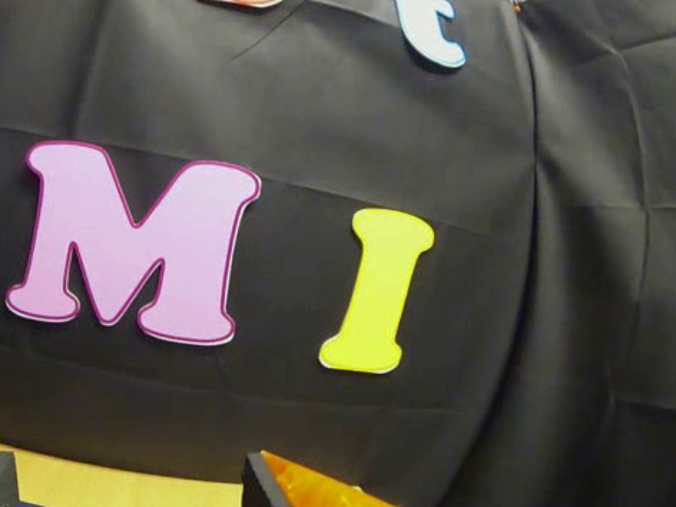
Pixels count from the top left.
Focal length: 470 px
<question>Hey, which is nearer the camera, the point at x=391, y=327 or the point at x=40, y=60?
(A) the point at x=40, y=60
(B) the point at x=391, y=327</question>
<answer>(A) the point at x=40, y=60</answer>
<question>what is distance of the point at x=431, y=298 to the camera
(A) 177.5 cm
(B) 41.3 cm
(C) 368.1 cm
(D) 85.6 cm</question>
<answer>(D) 85.6 cm</answer>
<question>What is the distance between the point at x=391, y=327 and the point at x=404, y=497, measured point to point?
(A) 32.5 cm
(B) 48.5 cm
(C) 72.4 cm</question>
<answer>(B) 48.5 cm</answer>
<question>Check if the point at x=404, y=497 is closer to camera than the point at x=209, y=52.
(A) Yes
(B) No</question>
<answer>(B) No</answer>
